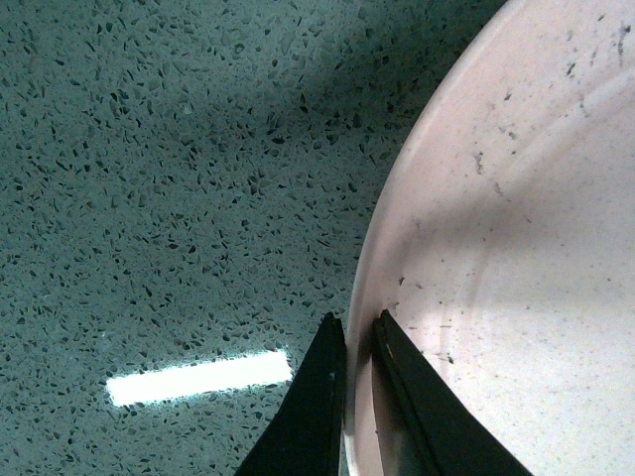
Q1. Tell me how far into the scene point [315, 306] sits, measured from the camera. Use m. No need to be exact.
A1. 0.12

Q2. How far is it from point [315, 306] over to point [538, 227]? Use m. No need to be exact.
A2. 0.07

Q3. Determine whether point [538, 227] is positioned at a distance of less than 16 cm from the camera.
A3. yes

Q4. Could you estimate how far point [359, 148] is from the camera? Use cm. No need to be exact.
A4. 11

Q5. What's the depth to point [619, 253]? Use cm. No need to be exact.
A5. 11

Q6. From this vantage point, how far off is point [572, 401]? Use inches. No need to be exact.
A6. 5

